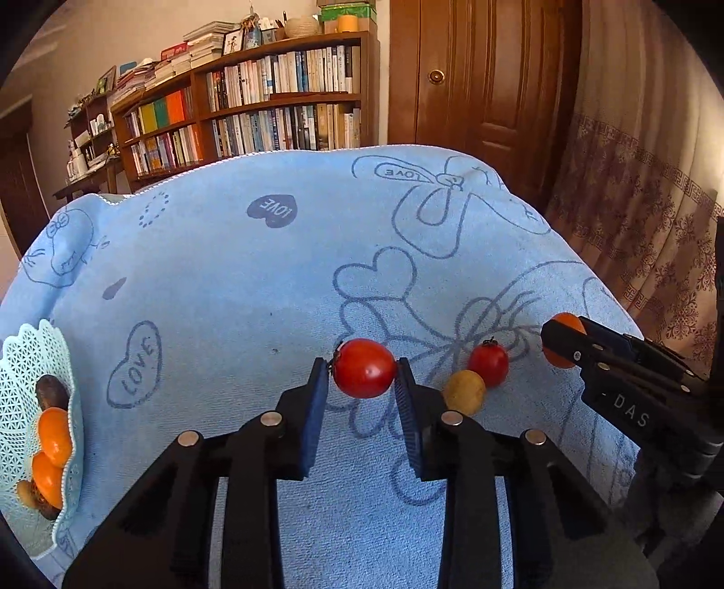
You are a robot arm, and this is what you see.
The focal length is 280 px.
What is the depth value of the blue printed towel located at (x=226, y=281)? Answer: The blue printed towel located at (x=226, y=281) sits about 22.8 cm away.
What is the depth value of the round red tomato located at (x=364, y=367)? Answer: It's about 11.3 cm away.
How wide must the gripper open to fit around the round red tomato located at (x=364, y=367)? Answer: The round red tomato located at (x=364, y=367): about 2.8 cm.
